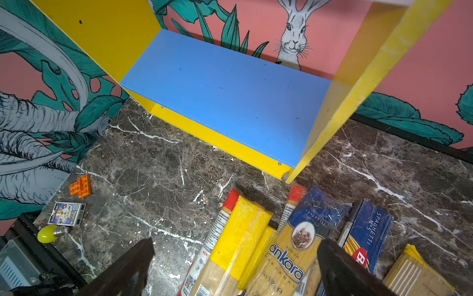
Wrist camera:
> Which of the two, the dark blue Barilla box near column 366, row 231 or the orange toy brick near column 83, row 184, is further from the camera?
orange toy brick
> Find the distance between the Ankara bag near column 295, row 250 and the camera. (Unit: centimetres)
32.5
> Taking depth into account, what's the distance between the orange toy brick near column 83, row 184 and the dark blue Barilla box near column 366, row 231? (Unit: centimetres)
77.1
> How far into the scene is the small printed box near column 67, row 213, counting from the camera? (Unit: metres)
0.484
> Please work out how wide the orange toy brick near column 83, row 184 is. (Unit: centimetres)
5.9
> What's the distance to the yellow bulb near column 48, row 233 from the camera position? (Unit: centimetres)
45.6
